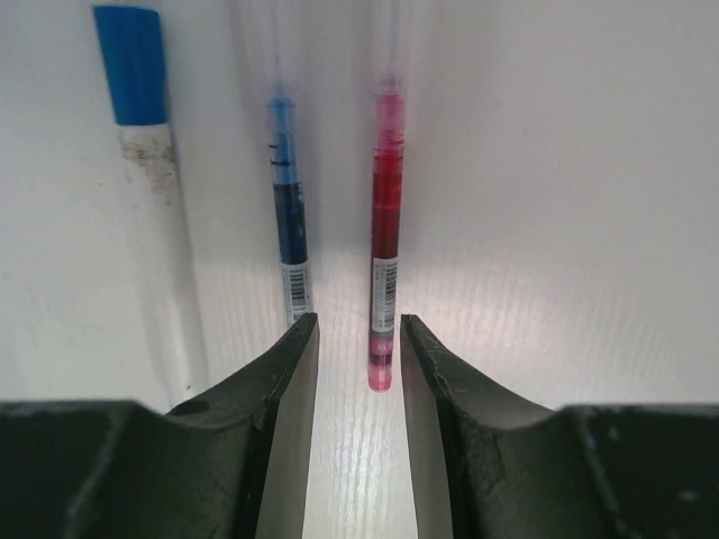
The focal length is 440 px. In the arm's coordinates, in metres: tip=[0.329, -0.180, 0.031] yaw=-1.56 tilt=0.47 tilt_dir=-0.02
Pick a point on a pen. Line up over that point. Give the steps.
Pen: pixel (128, 30)
Going straight down, the gripper lands at: (356, 300)
Offset right in the image ≈ -0.062 m
Offset up in the image ≈ 0.091 m
Image right, in the arm's axes = (cos(yaw), sin(yaw)) = (cos(-1.56), sin(-1.56)) = (0.011, -1.000)
Image up, in the arm's axes = (-sin(yaw), cos(yaw)) = (1.000, 0.011)
Move = offset right × image right + offset up × image up = -0.062 × (0.011, -1.000) + 0.091 × (1.000, 0.011) = (0.090, 0.063) m
Goal = tip + move = (0.329, -0.180) + (0.090, 0.063) = (0.419, -0.117) m
Distance to move = √(0.090² + 0.063²) = 0.110 m
Lined up before the move (within 0.02 m)? 0.110 ≥ 0.02, so no
